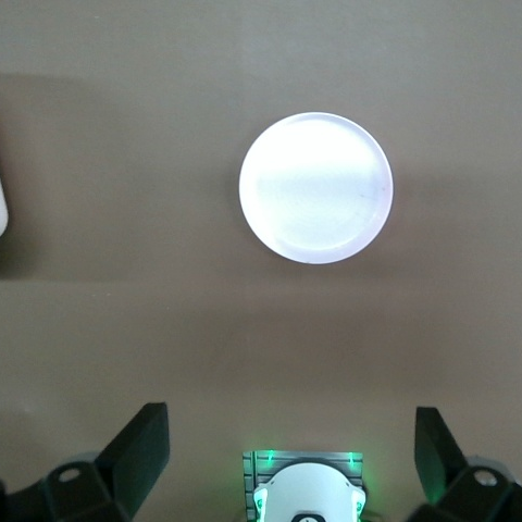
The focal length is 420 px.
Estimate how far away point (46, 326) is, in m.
0.602
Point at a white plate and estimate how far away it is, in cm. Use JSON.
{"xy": [314, 182], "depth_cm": 52.4}
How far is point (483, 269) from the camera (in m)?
0.567
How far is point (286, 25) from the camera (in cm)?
46.3
